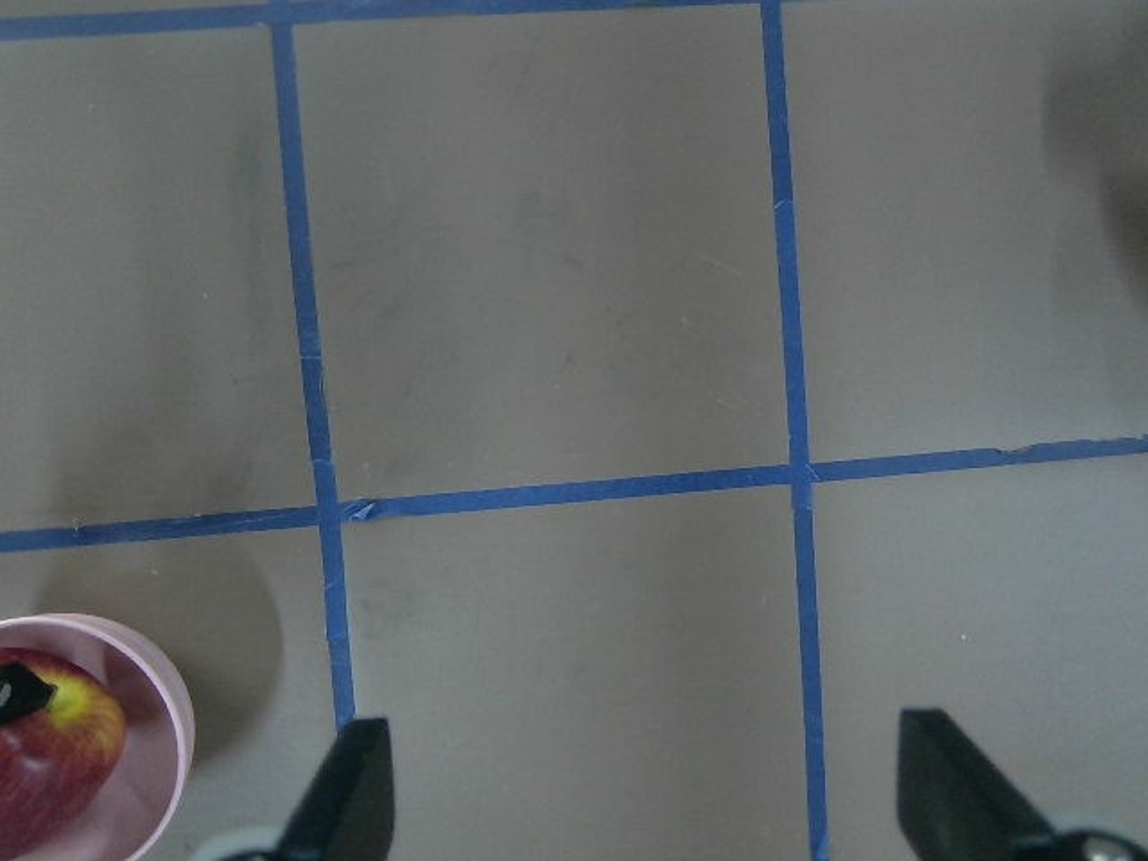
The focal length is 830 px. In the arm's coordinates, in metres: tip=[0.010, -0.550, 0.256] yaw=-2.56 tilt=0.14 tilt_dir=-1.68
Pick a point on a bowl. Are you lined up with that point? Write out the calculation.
Bowl: at (160, 693)
Where the gripper would land: (563, 551)
Error right in the image ≈ -0.176 m
Error up in the image ≈ -0.048 m
Image right, in the arm's axes = (cos(yaw), sin(yaw)) = (cos(-2.56), sin(-2.56)) = (-0.836, -0.549)
Image up, in the arm's axes = (-sin(yaw), cos(yaw)) = (0.549, -0.836)
Move = error right · image right + error up · image up = -0.176 · (-0.836, -0.549) + (-0.048) · (0.549, -0.836) = (0.121, 0.137) m
New position = tip + move = (0.010, -0.550) + (0.121, 0.137) = (0.131, -0.413) m
Length of the move = √(0.121² + 0.137²) = 0.183 m
Lined up (within 0.02 m)? 0.183 ≥ 0.02, so no
